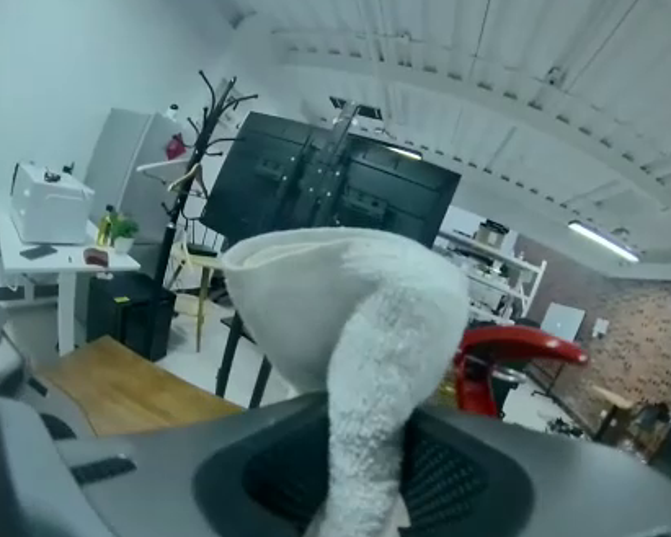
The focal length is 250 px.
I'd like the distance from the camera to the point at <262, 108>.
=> I'd say 246.8 cm.
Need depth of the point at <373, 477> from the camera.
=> Roughly 7.6 cm.
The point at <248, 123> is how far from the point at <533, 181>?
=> Around 333.9 cm, point to point.
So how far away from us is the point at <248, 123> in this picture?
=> 125.7 cm from the camera.
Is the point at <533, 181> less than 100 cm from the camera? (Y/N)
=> N.
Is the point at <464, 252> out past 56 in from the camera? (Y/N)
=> Y.
